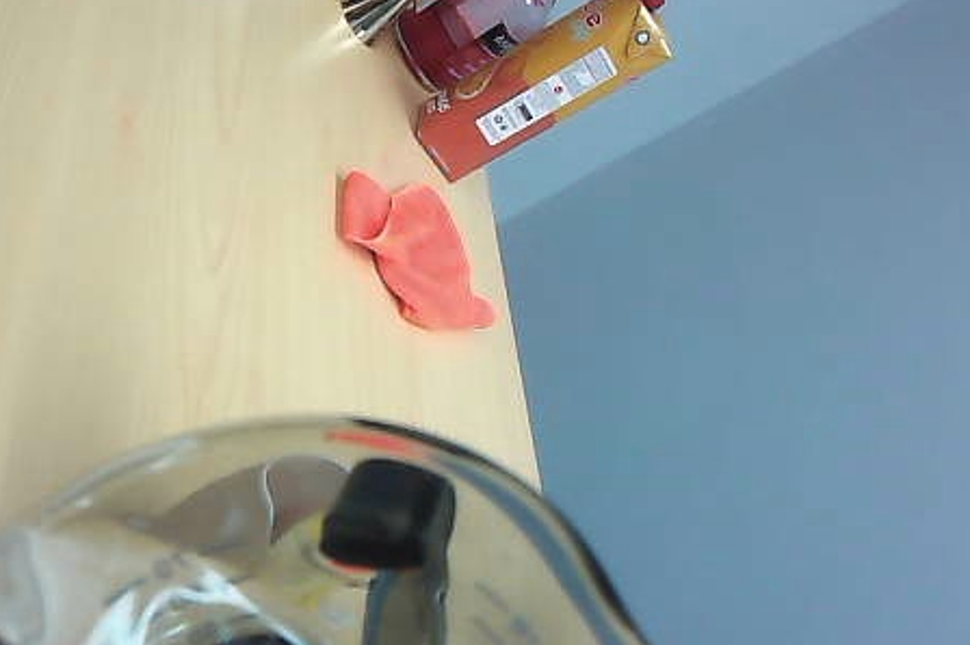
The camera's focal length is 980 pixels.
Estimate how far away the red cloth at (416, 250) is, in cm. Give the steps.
Actual size ≈ 16.6 cm
Opposite edges: (355, 172), (478, 328)
Size in the image = √((478 - 355)² + (328 - 172)²) = 199 px
Distance = focal length × actual size / size in the image = 980 × 16.6 / 199 = 81.7 cm
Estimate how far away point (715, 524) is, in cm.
179.4
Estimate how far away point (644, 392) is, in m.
2.068
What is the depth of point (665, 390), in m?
2.040
